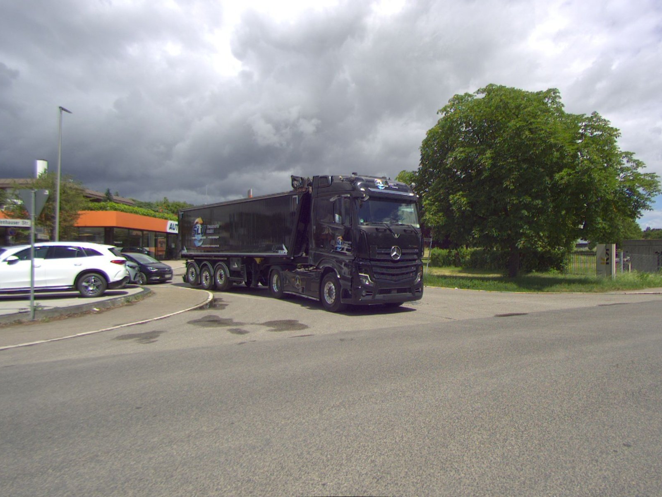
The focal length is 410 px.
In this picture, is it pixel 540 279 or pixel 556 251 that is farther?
pixel 556 251

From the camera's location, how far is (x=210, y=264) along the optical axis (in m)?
17.7

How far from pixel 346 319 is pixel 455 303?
4.52 metres

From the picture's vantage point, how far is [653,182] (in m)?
17.7

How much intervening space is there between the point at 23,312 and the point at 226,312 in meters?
4.34

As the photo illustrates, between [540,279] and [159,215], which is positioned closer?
[540,279]

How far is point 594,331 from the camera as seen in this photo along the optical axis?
7682 mm

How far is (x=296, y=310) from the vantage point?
11050mm

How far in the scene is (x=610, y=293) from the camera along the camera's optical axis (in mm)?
15737

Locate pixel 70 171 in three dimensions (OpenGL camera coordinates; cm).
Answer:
(-1977, 563, -3197)

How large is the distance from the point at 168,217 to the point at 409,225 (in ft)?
126

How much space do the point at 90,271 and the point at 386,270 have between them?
29.7 feet

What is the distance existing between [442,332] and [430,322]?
1.35 m

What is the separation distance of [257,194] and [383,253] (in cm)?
611

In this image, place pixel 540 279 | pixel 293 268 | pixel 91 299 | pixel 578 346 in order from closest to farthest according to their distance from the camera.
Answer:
pixel 578 346 < pixel 91 299 < pixel 293 268 < pixel 540 279

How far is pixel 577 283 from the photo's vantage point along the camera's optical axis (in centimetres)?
1879

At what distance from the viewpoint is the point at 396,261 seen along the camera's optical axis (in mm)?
11144

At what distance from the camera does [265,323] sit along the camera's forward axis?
351 inches

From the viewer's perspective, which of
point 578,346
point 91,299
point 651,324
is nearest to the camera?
point 578,346

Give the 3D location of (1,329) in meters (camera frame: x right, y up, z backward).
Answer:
(-6.52, -1.53, -8.38)

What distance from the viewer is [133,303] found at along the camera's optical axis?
12.0m

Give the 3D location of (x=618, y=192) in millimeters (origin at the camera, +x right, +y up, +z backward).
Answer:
(13776, 2573, -18911)

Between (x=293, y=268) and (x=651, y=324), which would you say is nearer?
(x=651, y=324)
